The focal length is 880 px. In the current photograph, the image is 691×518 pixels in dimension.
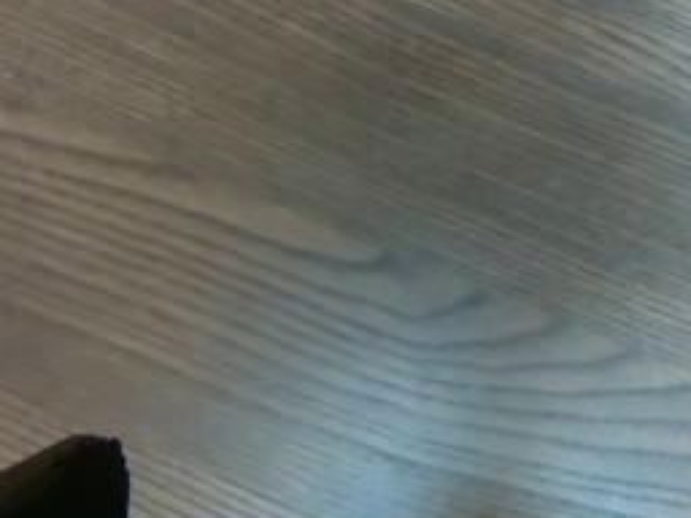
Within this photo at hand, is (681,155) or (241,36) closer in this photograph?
(681,155)

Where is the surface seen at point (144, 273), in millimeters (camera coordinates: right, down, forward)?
(-76, 5, 371)

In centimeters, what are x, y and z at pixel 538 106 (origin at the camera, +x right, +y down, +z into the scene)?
(6.8, -5.4, 30.6)

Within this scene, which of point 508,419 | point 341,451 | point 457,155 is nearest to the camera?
point 457,155

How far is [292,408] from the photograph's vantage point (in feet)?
1.211

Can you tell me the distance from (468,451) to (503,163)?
0.117 meters

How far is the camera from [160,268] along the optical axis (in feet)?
1.207

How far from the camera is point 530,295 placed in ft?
1.072

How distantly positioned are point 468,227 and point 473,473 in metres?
0.101

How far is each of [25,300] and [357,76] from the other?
6.57 inches

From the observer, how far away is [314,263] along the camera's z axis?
0.349 m

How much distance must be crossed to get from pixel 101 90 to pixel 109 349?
10.4cm

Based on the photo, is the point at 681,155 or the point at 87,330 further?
the point at 87,330

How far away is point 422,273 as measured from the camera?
1.105ft

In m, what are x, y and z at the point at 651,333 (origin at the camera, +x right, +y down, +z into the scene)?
(0.114, 0.029, 0.317)

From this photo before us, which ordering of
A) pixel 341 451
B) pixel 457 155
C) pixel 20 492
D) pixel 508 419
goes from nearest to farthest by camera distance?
pixel 20 492, pixel 457 155, pixel 508 419, pixel 341 451

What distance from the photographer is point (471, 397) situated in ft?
1.135

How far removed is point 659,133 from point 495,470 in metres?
0.149

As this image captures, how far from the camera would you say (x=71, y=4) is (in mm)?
347

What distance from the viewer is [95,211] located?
369 mm

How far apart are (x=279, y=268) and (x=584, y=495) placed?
0.488 ft

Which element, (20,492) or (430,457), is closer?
(20,492)

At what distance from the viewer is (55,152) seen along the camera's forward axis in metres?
0.366
